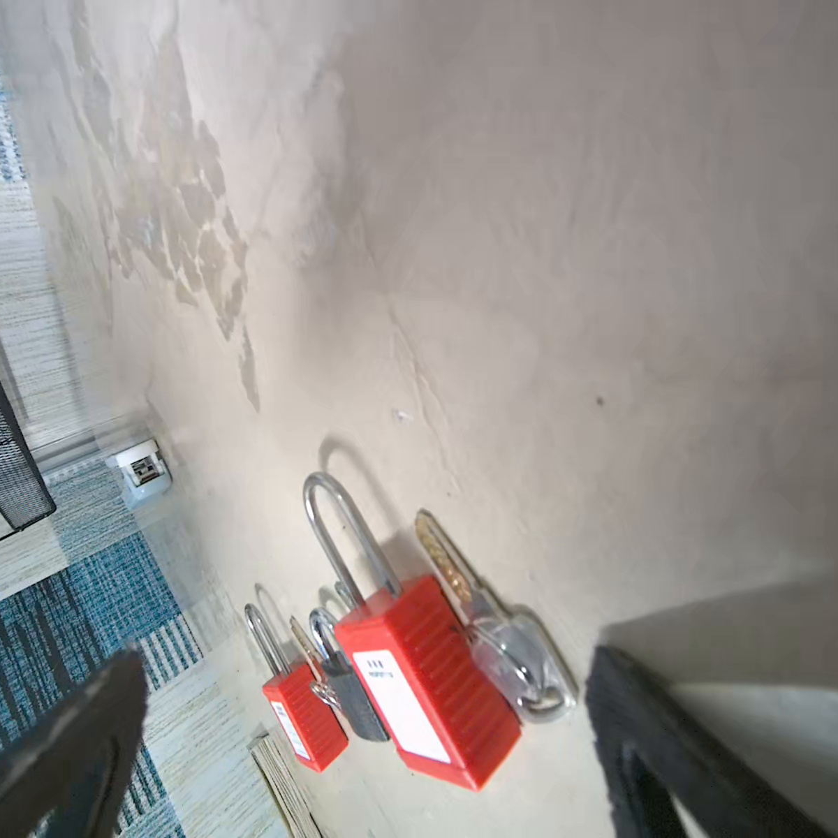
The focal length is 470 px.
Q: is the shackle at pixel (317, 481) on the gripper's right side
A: no
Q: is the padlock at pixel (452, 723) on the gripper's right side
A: yes
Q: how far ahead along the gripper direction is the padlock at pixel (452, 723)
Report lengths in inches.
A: 0.4 inches
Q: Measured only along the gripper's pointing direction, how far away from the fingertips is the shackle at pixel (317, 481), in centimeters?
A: 6.2 centimeters
